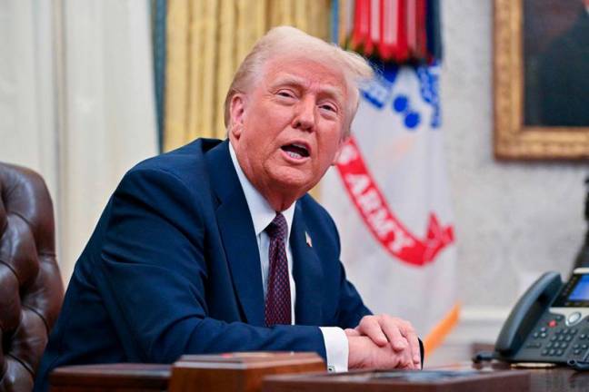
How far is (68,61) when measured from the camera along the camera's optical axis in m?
6.10

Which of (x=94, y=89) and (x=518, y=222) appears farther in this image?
(x=518, y=222)

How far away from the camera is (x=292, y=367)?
6.81ft

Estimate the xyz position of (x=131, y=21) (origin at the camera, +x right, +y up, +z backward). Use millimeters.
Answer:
(-675, 724, -6302)

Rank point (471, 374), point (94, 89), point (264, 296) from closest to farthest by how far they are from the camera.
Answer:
point (471, 374) < point (264, 296) < point (94, 89)

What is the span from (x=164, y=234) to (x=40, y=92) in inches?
109

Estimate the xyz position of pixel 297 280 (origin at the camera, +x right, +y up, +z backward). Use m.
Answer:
(0.01, -0.22, -3.97)

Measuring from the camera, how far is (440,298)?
7375 mm

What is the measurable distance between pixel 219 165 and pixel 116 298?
64 centimetres

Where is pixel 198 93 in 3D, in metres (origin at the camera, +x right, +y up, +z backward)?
(-0.42, 0.45, -6.65)

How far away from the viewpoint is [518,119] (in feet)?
26.1

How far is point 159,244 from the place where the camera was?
132 inches

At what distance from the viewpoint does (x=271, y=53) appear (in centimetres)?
396

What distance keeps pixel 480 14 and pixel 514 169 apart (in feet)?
2.76

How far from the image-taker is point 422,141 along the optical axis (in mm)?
7197

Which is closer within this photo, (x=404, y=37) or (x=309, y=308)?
(x=309, y=308)

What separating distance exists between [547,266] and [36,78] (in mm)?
3158

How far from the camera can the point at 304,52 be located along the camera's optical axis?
3.92m

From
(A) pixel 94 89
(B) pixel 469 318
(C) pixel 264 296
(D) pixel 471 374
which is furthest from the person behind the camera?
(B) pixel 469 318

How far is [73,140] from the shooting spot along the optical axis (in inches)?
239

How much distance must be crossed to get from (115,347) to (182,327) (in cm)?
44

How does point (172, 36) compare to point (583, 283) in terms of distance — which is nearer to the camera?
point (583, 283)

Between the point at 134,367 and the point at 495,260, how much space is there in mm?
6000
